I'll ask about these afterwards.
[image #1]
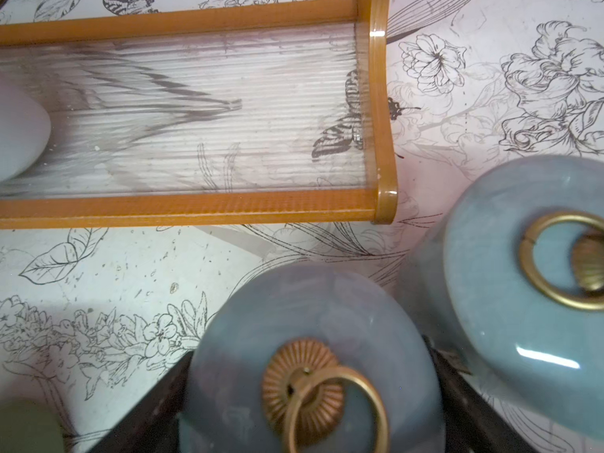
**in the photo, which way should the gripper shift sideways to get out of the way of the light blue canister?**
left

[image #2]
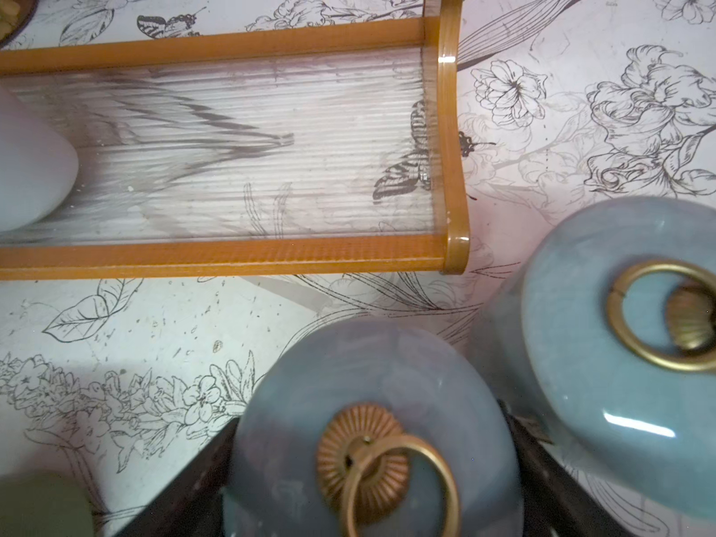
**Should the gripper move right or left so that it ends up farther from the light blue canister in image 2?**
left

